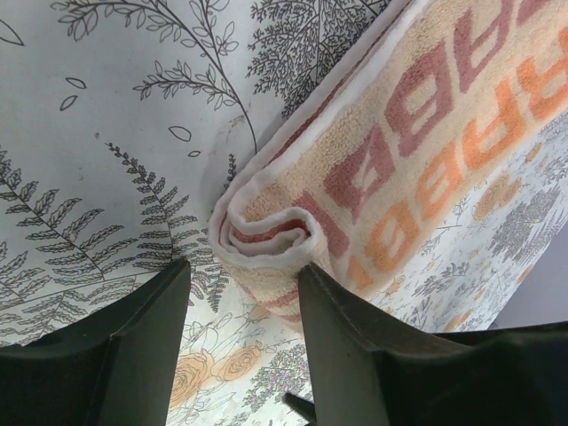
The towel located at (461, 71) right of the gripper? Yes
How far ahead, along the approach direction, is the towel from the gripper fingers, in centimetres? 7.8
